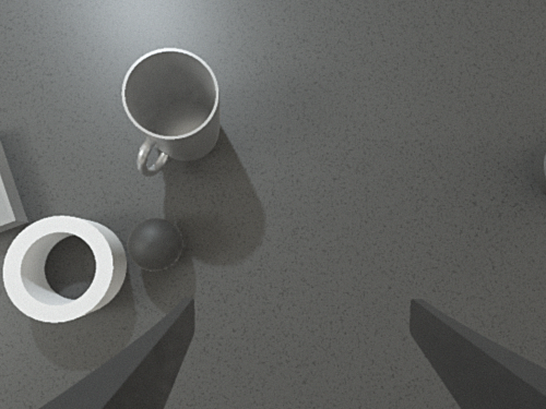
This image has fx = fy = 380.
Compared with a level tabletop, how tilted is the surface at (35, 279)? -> approx. 90°
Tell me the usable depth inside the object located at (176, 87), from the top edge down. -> approx. 4.2 inches
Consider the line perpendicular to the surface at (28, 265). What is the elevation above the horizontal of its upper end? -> approx. 0°
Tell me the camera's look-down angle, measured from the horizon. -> approx. 81°
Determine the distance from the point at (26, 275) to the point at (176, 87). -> approx. 10.3 inches
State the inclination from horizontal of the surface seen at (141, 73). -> approx. 89°
